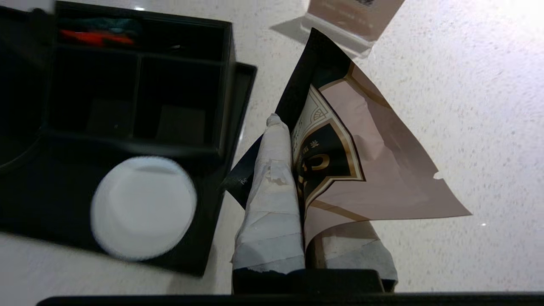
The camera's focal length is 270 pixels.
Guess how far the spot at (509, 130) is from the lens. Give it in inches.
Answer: 13.7in, roughly.
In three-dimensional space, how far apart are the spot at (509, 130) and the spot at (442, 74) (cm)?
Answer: Straight line: 11.0cm.
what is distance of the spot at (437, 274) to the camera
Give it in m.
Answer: I'd estimate 0.298m.
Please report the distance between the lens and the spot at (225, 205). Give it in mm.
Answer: Its depth is about 302mm.
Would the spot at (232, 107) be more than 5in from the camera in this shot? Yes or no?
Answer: yes
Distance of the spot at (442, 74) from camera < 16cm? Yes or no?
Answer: no
